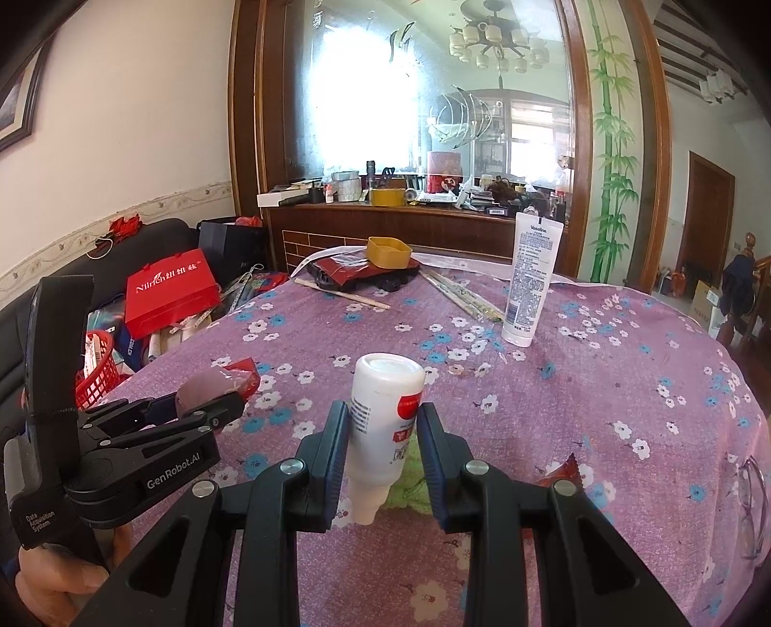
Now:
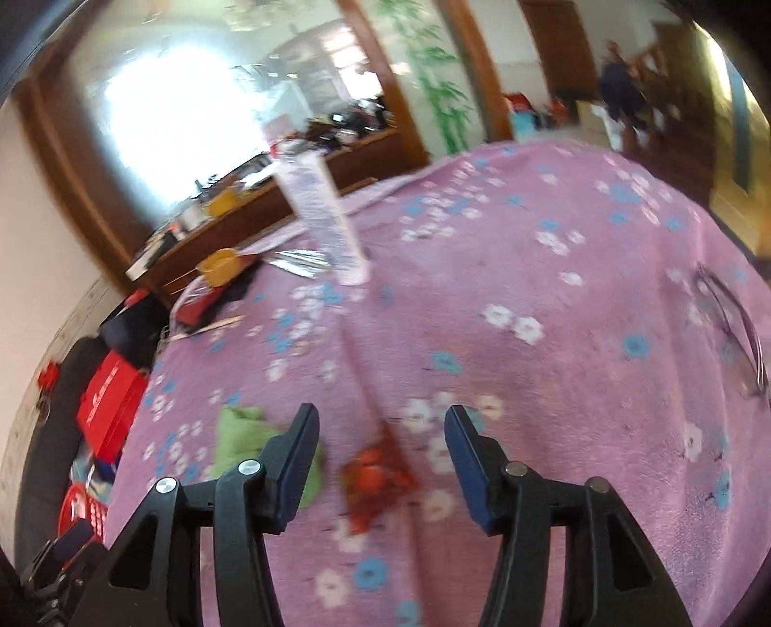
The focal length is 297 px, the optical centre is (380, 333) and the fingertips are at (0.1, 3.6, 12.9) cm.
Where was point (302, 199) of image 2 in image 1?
[526, 253]
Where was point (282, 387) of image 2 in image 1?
[431, 394]
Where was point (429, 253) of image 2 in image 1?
[578, 354]
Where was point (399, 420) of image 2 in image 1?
[543, 472]
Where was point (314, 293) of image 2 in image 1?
[475, 330]
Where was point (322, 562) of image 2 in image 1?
[431, 572]
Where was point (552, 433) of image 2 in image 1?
[640, 526]
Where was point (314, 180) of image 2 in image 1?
[543, 242]
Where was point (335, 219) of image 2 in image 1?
[540, 284]
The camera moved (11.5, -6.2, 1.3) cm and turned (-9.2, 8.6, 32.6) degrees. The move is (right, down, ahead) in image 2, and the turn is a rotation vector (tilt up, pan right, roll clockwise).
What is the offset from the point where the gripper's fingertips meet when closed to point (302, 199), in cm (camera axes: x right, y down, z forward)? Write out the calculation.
Match in image 1: (526, 253)
Lens distortion: too large to triangulate
Estimated depth ≈ 28.3 cm
Right of the camera ≈ -8.2 cm
Down from the camera ≈ -14.2 cm
From the fingertips = (right, down, depth) − fingertips = (-8.2, -14.2, 28.3) − (0.1, 3.6, 12.9) = (-8.3, -17.8, 15.4) cm
Between the fingers? no
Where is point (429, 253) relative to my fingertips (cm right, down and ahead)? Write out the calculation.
Match in image 1: (578, 354)
Lens distortion: too large to triangulate
Estimated depth ≈ 33.3 cm
Right of the camera ≈ 5.7 cm
Down from the camera ≈ -9.3 cm
From the fingertips = (right, down, depth) − fingertips = (5.7, -9.3, 33.3) − (0.1, 3.6, 12.9) = (5.6, -12.9, 20.4) cm
Between the fingers? no
